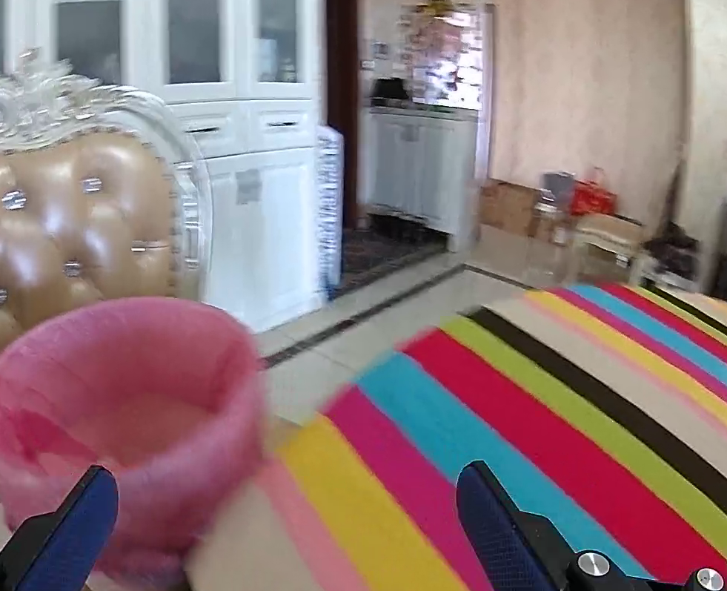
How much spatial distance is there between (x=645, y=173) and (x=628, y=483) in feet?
12.71

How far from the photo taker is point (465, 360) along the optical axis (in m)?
0.42

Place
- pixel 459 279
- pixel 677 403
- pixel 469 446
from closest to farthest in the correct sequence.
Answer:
pixel 469 446 < pixel 677 403 < pixel 459 279

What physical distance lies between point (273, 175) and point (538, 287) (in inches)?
72.40

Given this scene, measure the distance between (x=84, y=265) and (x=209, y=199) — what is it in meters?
0.26

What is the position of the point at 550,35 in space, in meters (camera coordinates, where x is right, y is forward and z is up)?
(1.755, 3.380, 2.343)

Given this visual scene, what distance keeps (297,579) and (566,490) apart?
19.1 centimetres

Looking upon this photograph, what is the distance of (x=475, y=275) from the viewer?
9.509 ft

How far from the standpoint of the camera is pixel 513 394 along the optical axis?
377 millimetres

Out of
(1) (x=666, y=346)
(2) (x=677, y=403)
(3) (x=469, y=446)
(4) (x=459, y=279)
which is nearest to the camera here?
(3) (x=469, y=446)

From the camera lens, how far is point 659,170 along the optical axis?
313.3cm

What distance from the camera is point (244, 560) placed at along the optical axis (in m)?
0.21

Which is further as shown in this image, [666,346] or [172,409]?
[666,346]

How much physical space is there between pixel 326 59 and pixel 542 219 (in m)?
2.20

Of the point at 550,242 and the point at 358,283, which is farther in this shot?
the point at 550,242

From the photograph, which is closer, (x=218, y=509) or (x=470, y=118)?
(x=218, y=509)

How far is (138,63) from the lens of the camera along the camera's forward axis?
3.926 ft

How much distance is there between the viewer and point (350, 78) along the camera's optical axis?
3117 mm

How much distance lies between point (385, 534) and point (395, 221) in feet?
10.94

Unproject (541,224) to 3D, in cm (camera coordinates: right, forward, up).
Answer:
(157.1, 378.8, 64.6)

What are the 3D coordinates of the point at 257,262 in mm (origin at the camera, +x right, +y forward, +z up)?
(-435, 1864, 142)

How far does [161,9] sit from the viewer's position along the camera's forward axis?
1.18 metres

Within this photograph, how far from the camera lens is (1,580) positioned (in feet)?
0.16
